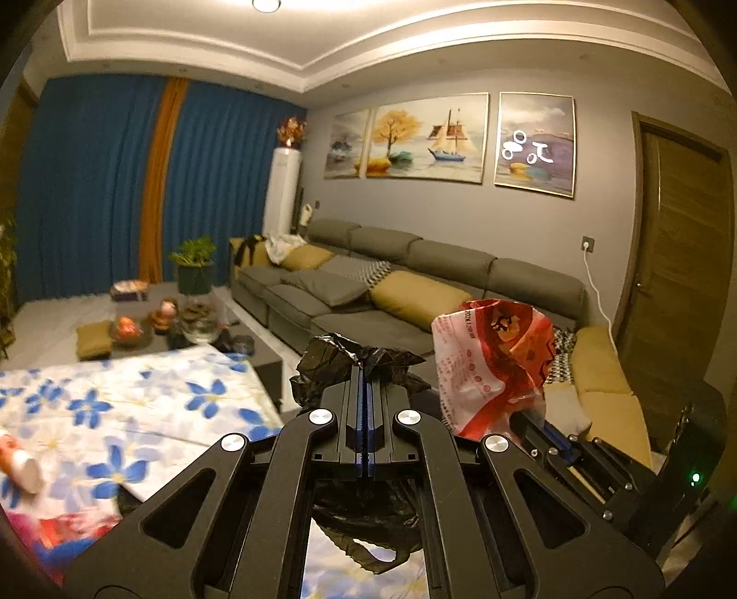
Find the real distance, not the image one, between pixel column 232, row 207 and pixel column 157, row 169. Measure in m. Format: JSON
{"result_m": 1.04}
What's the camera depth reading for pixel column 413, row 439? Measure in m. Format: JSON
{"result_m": 0.07}
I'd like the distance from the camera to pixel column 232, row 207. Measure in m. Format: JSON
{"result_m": 2.89}
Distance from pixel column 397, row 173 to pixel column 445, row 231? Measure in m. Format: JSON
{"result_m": 0.71}
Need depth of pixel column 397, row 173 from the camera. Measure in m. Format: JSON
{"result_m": 2.29}
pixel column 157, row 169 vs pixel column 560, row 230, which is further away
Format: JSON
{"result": "pixel column 157, row 169"}
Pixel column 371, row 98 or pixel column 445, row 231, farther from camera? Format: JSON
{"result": "pixel column 371, row 98"}
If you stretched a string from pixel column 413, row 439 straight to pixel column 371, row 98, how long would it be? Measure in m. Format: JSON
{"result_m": 3.13}
